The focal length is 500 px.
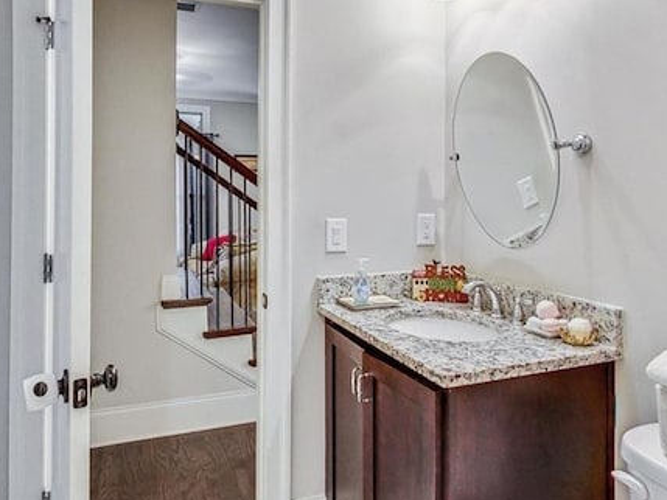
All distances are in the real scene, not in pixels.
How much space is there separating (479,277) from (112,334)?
189cm

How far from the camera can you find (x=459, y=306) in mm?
1881

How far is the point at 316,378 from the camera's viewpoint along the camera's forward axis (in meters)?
1.92

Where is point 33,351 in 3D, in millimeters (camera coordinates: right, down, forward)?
(-909, 308, 1505)

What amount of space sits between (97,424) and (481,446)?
7.15ft

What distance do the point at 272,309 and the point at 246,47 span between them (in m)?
3.32

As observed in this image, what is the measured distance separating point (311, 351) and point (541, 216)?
0.95 metres

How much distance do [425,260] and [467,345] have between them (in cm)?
76

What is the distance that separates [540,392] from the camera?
4.10 feet

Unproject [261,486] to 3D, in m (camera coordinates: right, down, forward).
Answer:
(-0.27, 0.88, 1.87)

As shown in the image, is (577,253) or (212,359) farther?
(212,359)

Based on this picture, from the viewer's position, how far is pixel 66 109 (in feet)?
3.46

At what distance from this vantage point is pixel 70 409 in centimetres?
96

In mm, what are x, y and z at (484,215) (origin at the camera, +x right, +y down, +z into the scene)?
(547, -128, 1824)

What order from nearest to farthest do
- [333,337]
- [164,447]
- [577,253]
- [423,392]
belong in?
1. [423,392]
2. [577,253]
3. [333,337]
4. [164,447]

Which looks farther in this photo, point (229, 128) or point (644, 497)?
point (229, 128)

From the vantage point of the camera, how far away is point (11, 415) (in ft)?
5.10

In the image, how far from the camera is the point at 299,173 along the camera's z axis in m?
1.85

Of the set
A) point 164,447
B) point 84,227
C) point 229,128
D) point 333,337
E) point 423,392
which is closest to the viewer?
point 84,227

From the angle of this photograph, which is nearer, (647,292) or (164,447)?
(647,292)

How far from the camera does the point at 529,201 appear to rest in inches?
64.8

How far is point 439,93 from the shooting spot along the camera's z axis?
6.72ft

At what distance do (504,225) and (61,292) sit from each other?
1.38 metres
